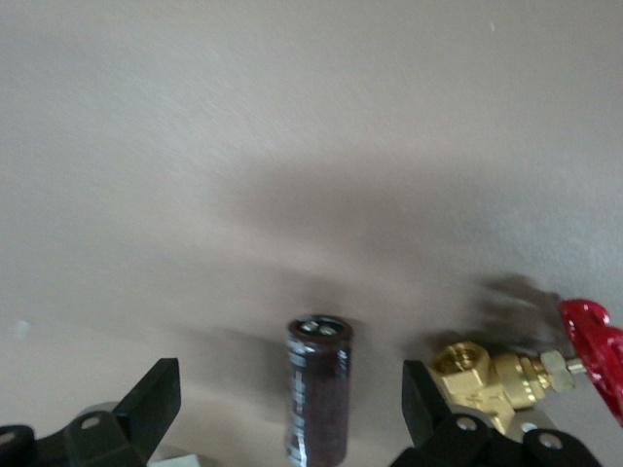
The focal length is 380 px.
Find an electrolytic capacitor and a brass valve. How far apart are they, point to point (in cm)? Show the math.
Electrolytic capacitor: at (318, 340), depth ≈ 15.7 cm
Brass valve: at (500, 384), depth ≈ 15.6 cm
Offset in the image plane ≈ 7.8 cm
Depth offset = 15.7 − 15.6 = 0.1 cm
Straight-line distance = √(offset in the image plane² + depth offset²) = √(7.8² + 0.1²) = 7.8 cm
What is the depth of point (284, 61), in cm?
16.2
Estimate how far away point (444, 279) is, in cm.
17.4
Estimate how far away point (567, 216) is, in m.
0.167
